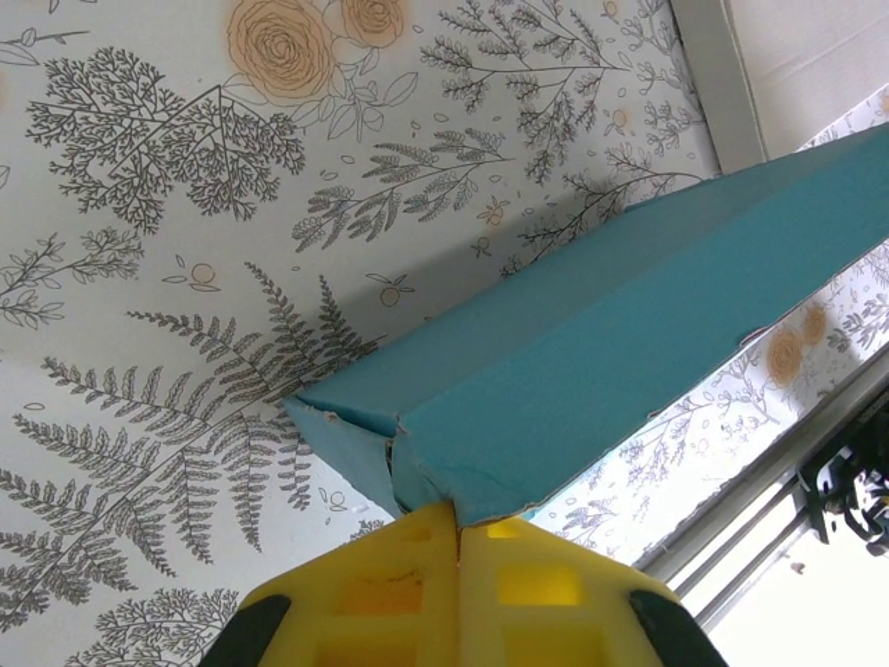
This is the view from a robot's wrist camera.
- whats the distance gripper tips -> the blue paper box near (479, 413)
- Distance from the fingertips to the blue paper box near (479, 413): 2.2 centimeters.
